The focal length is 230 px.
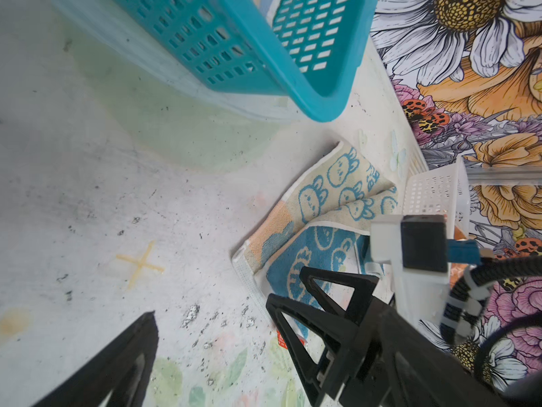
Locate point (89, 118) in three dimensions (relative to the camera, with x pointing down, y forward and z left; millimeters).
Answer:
(-48, 137, 111)

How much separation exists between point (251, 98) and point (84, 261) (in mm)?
181

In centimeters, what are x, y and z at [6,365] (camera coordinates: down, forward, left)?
(7.9, 12.1, 13.7)

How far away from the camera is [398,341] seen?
86 millimetres

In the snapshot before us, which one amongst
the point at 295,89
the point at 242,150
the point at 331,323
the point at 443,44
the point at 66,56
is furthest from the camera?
the point at 443,44

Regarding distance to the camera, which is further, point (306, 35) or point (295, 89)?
point (306, 35)

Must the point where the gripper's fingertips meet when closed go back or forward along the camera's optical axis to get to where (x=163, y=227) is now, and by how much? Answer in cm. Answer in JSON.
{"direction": "forward", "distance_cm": 7.6}

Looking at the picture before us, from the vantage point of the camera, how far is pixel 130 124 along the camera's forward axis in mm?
152

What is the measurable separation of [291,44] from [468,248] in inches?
7.18

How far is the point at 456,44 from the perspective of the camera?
1.361 ft

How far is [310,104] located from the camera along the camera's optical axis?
0.116 meters

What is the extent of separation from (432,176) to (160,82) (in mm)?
579

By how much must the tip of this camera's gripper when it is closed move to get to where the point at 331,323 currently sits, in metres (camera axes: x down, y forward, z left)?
(0.033, 0.073, -0.044)

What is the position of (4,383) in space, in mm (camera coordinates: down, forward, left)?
(87, 121, 138)

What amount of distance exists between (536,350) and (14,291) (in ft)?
3.131

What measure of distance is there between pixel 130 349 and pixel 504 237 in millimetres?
940

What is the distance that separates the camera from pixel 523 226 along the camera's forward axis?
2.140ft

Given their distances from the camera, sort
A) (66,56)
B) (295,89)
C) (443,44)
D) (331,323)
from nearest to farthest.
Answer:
(295,89) < (66,56) < (331,323) < (443,44)

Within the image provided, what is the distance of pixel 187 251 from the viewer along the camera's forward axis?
7.30 inches

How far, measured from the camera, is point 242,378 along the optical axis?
233 mm

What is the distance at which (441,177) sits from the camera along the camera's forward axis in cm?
50.7

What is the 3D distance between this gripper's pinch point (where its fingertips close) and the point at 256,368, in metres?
0.190

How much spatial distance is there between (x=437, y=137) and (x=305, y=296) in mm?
652

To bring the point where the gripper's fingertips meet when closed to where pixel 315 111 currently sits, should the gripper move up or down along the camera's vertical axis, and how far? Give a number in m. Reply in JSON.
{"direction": "up", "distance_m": 0.094}

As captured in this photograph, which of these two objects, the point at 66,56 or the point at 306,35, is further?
the point at 306,35

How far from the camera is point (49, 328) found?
13.2 cm

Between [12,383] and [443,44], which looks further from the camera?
[443,44]
